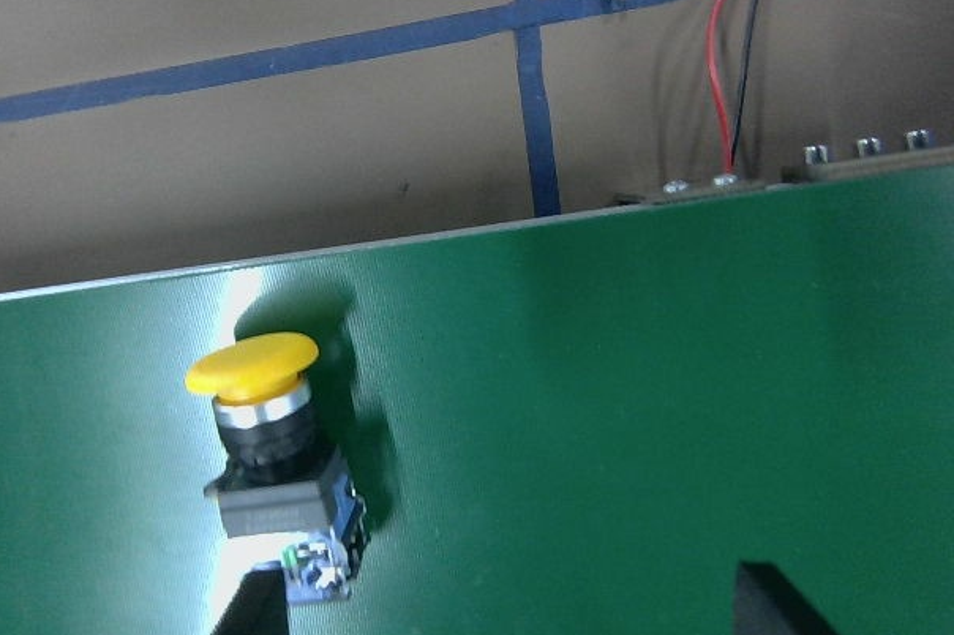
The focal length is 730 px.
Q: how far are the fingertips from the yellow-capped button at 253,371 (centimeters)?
9.5 cm.
